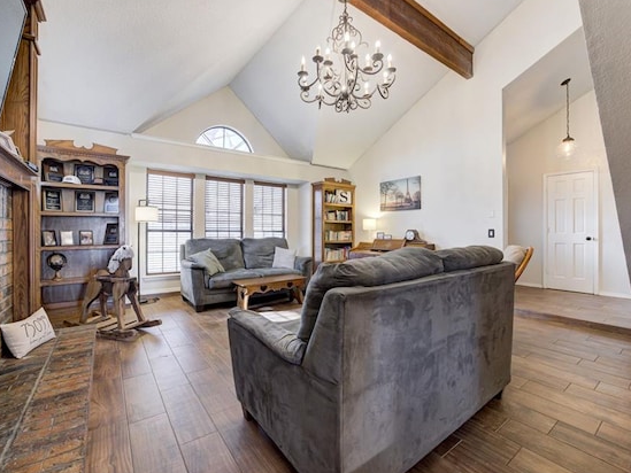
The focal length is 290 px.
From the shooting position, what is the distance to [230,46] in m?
3.50

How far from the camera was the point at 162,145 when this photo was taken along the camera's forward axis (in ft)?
14.2

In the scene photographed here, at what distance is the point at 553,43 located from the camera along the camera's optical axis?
3.63m

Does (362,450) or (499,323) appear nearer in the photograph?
(362,450)

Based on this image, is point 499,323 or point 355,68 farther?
point 355,68

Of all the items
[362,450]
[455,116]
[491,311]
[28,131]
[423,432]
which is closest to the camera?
[362,450]

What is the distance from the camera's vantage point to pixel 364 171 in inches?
245

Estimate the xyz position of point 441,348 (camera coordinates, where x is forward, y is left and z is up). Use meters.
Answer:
(1.39, -0.58, -0.52)

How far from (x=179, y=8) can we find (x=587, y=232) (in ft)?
20.8

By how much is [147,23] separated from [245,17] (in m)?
1.02

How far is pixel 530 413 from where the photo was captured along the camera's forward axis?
5.93 feet

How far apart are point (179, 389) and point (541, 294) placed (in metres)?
5.29

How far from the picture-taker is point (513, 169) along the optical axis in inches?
223

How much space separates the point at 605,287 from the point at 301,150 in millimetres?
5404

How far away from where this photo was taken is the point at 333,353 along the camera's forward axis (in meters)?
1.01

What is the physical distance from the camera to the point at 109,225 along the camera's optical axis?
375 cm

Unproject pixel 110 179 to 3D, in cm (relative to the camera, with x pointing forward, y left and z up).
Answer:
(371, 271, 75)

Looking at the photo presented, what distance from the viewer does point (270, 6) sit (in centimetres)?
320

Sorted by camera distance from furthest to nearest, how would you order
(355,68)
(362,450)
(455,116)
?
(455,116) > (355,68) > (362,450)

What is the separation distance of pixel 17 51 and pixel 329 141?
422 cm

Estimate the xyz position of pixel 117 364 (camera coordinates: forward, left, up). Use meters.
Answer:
(2.28, 1.61, -1.04)

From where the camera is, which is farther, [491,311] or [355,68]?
[355,68]

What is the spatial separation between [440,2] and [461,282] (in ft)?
12.5
